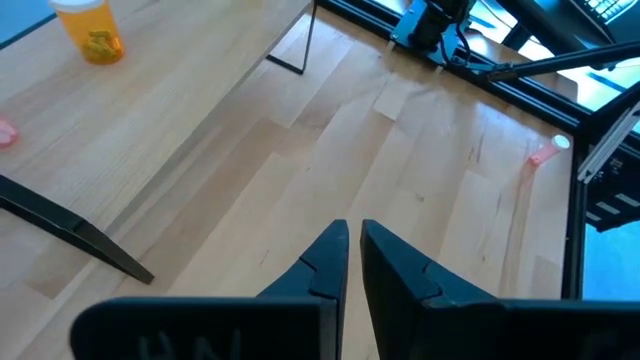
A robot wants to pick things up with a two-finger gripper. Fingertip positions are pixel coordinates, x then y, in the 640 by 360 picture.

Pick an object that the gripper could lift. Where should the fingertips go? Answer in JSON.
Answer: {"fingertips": [[538, 141], [558, 161]]}

